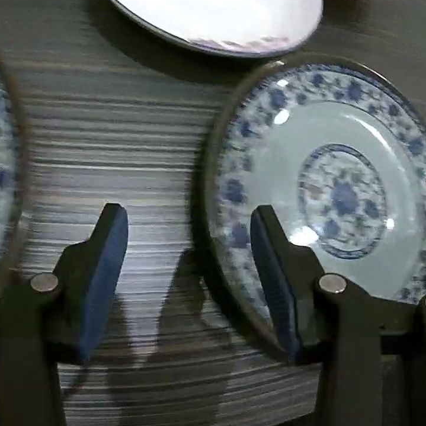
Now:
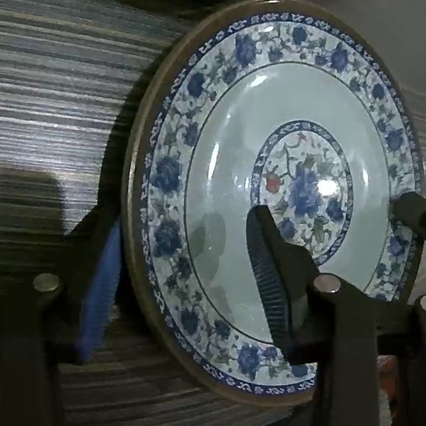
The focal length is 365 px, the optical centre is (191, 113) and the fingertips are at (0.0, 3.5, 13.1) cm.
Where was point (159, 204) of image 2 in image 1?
[231, 212]
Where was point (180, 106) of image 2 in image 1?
[236, 145]
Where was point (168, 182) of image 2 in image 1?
[235, 196]
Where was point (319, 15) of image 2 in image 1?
[330, 61]
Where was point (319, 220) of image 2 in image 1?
[359, 218]
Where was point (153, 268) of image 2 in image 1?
[232, 255]
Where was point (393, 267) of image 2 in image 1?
out of view
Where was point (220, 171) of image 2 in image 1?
[272, 187]
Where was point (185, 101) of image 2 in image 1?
[239, 141]
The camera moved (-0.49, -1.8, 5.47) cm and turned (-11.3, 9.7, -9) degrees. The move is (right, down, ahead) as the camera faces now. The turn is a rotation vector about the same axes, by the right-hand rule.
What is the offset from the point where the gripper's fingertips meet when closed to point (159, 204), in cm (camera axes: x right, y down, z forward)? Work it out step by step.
In image 1: (231, 212)
Lens distortion: small
With the camera's turn undone = (231, 212) rotated by (11.3, -9.7, 9) degrees = (159, 138)
Disparity in y = 138 − 204 = -66 px
Pixels from centre = 138 − 113 = 25 px
Depth = (focal length × move down − pixels from centre × move ahead) ÷ disparity = (365 × (-1.8) − 25 × 5.47) ÷ (-66) = (-657 − 136.75) ÷ (-66) = -793.75 ÷ (-66) = 12.0 cm
Right of the camera = (x − centre x) × depth ÷ focal length = (159 − 191) × 12.0 ÷ 365 = -1.1 cm
Down from the camera = (y − centre y) × depth ÷ focal length = (204 − 113) × 12.0 ÷ 365 = 3.0 cm
From the fingertips = (right, down, depth) − fingertips = (-1.1, 3.0, 12.0) − (0.0, 3.5, 13.1) = (-1.1, -0.5, -1.1) cm
Would closing now pinch that exact spot? yes
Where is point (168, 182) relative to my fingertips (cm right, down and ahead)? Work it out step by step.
In image 1: (235, 196)
Lens distortion: small
With the camera's turn undone = (235, 196) rotated by (11.3, -9.7, 9) degrees = (165, 123)
Disparity in y = 123 − 182 = -59 px
Pixels from centre = 123 − 113 = 10 px
Depth = (focal length × move down − pixels from centre × move ahead) ÷ disparity = (365 × (-1.8) − 10 × 5.47) ÷ (-59) = (-657 − 54.7) ÷ (-59) = -711.7 ÷ (-59) = 12.1 cm
Right of the camera = (x − centre x) × depth ÷ focal length = (168 − 191) × 12.1 ÷ 365 = -0.8 cm
Down from the camera = (y − centre y) × depth ÷ focal length = (182 − 113) × 12.1 ÷ 365 = 2.3 cm
From the fingertips = (right, down, depth) − fingertips = (-0.8, 2.3, 12.1) − (0.0, 3.5, 13.1) = (-0.8, -1.2, -1.0) cm
Would closing now pinch that exact spot? maybe
